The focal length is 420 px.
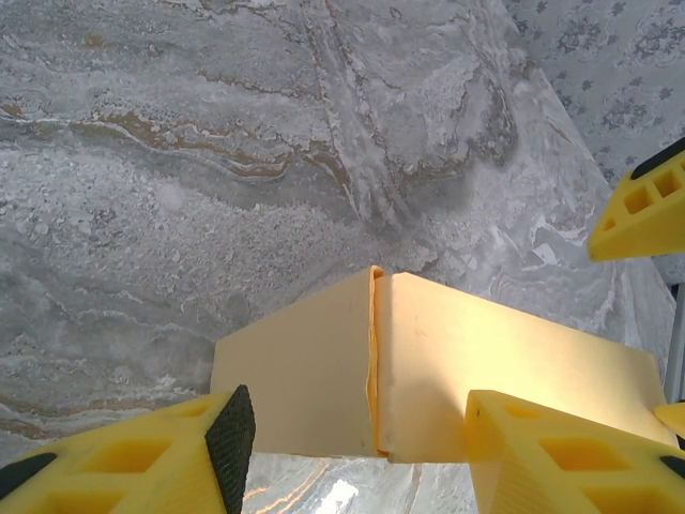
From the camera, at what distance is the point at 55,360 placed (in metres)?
0.136

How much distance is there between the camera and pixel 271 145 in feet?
0.715

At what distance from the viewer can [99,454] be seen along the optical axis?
0.065 meters

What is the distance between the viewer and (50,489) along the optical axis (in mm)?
56

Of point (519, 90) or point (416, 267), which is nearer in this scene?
point (416, 267)

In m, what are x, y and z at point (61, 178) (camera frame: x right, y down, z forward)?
(-0.106, -0.029, 0.154)

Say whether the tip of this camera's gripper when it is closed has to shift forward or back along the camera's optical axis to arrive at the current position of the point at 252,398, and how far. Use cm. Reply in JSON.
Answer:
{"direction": "forward", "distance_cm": 3.9}

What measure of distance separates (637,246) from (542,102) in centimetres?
33.2

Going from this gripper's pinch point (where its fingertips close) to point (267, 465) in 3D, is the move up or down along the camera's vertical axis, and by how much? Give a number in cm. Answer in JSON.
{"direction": "down", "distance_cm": 4.8}

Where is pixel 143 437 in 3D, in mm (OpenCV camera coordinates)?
(-35, 31, 71)

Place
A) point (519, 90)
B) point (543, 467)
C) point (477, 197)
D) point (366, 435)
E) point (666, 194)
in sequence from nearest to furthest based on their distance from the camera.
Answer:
point (543, 467)
point (366, 435)
point (666, 194)
point (477, 197)
point (519, 90)

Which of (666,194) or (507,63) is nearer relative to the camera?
(666,194)

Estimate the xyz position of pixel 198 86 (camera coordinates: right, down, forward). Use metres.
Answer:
(-0.072, -0.083, 0.202)

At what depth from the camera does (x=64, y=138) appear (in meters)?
0.159

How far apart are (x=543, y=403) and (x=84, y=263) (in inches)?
6.19

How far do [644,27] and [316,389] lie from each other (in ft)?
1.968

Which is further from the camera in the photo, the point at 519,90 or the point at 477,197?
the point at 519,90

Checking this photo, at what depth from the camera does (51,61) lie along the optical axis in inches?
6.49

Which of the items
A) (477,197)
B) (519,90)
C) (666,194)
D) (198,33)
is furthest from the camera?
(519,90)

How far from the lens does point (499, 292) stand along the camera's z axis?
299 mm

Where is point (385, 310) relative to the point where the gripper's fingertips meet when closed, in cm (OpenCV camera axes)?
(0.7, -2.3, 0.1)

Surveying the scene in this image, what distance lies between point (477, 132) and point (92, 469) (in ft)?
1.168

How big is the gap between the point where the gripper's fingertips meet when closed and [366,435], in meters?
0.008

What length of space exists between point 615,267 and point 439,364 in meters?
0.439

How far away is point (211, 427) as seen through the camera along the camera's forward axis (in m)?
0.072

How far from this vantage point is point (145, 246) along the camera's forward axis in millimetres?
164

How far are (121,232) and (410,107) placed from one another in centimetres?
22.0
